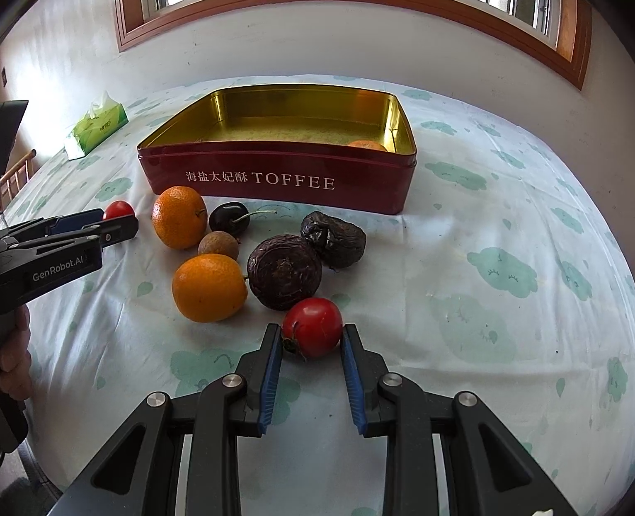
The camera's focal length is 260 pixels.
Measured from the camera, the surface at <216, 94> is 27 centimetres away.
The camera sees the surface at <240, 195> at a depth of 19 centimetres.
The surface at <159, 345> has a depth from the camera of 12 centimetres.
